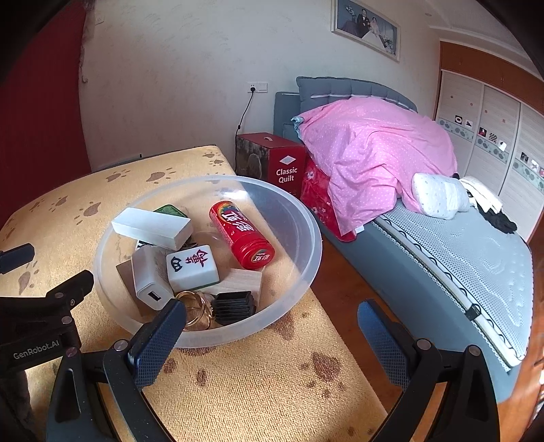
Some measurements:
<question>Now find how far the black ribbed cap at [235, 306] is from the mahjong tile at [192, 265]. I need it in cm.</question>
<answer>They're about 5cm apart.</answer>
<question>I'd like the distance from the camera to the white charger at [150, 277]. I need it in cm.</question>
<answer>13cm.</answer>
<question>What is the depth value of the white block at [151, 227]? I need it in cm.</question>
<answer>17cm, roughly.</answer>
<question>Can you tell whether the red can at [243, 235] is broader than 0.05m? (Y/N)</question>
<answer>N</answer>
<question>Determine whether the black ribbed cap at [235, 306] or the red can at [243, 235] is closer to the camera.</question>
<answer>The black ribbed cap is in front.</answer>
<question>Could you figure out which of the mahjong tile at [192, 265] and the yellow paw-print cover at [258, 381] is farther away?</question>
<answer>The mahjong tile is farther.</answer>
